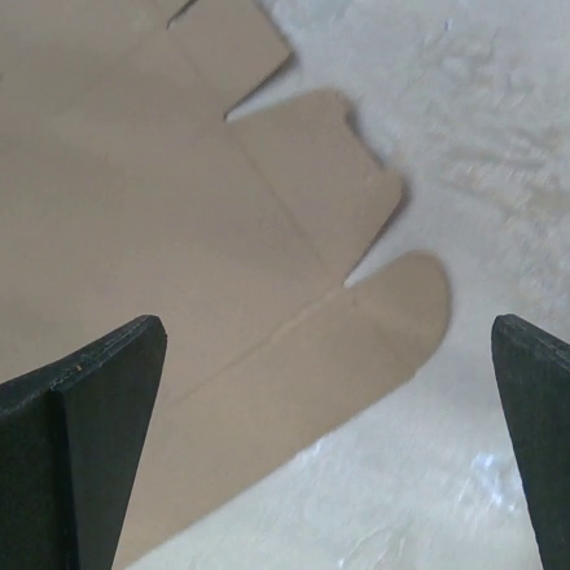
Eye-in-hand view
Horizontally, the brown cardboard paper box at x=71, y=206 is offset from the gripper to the left.
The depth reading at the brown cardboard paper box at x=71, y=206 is 10.3 inches.
